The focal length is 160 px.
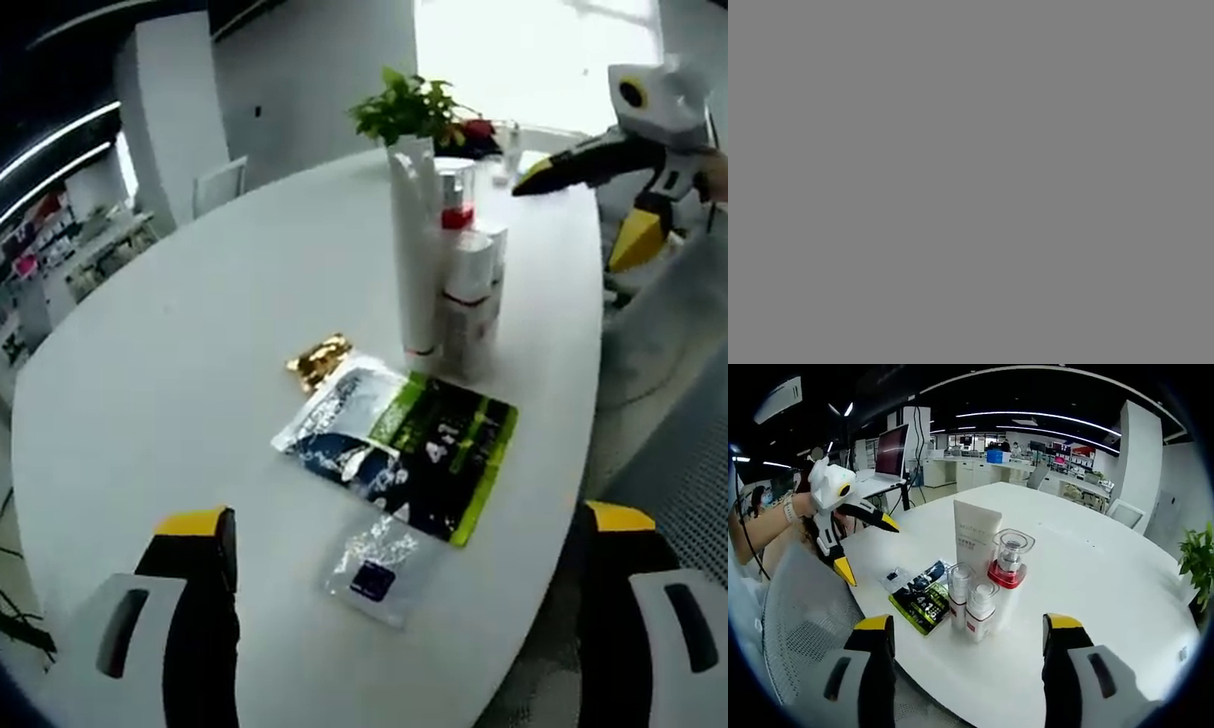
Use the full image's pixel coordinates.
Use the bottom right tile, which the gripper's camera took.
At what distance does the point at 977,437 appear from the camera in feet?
15.458

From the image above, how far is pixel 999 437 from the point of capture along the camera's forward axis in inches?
184.93

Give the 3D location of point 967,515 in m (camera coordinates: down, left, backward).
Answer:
(-0.033, 0.002, -0.171)

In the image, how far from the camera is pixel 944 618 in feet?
0.810

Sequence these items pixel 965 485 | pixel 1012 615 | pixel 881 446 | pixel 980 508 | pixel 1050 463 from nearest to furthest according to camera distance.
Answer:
pixel 980 508, pixel 1012 615, pixel 881 446, pixel 965 485, pixel 1050 463

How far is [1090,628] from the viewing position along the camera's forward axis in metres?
0.209

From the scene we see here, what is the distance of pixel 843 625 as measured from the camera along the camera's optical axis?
0.653 feet

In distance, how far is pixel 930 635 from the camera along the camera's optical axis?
22.0 cm

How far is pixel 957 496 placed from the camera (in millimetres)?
789

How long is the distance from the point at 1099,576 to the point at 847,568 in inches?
21.72

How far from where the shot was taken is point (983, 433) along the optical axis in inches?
183.70

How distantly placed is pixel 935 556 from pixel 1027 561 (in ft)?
0.745

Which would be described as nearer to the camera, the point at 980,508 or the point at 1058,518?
the point at 980,508

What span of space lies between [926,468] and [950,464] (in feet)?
1.887

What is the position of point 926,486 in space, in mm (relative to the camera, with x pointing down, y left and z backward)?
(-1424, 1019, -3550)

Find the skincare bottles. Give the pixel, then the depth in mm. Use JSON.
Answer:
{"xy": [982, 584], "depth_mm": 164}

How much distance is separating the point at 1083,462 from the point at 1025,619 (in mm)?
5983

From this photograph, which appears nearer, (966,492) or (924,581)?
(924,581)
